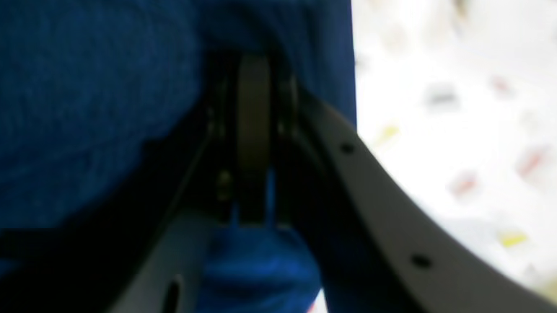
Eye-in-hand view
(1) Depth to pixel (551, 84), please.
Solution: 12.4 cm
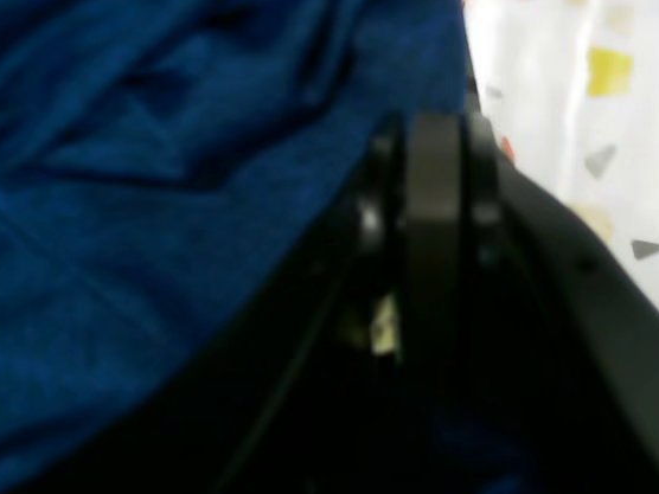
(2) Depth to pixel (142, 23), please.
Solution: 12.9 cm
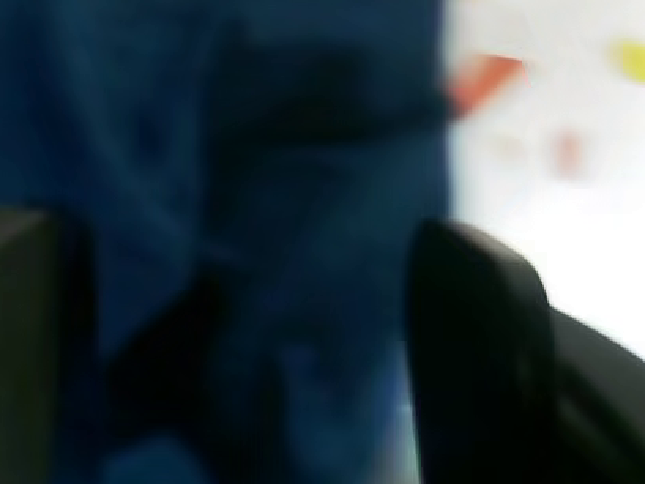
(3) Depth to pixel (259, 276), please.
Solution: 15.5 cm
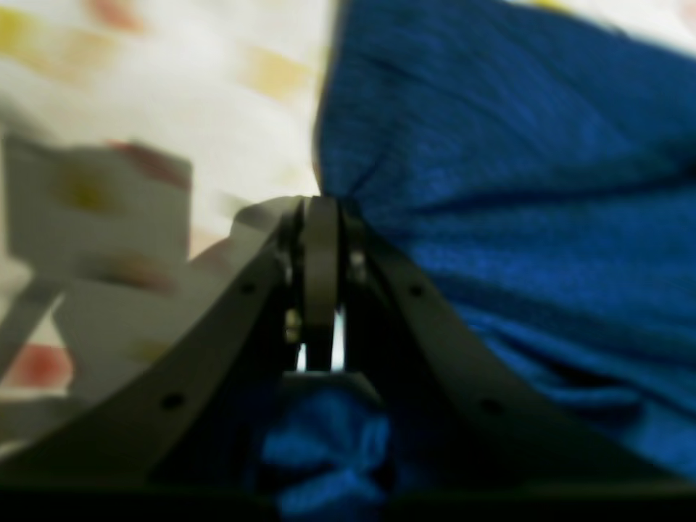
(4) Depth to pixel (43, 290), please.
Solution: 10.2 cm
